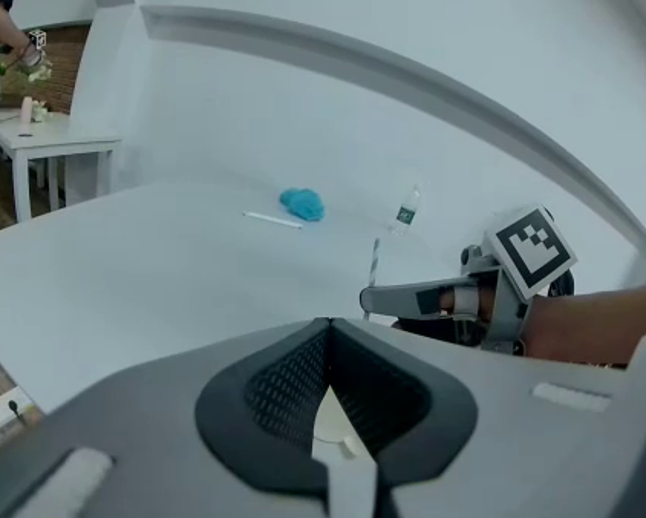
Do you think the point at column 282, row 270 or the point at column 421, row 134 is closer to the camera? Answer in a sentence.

I'd say the point at column 282, row 270.

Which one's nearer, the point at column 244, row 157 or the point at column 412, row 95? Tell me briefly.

Looks like the point at column 412, row 95.

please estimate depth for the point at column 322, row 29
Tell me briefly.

Looks like 66.3 centimetres.

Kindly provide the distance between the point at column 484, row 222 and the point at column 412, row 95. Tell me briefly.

~78.9 centimetres

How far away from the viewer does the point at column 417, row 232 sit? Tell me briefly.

Roughly 117.3 centimetres.

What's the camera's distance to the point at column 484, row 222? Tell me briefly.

Roughly 111.9 centimetres from the viewpoint.

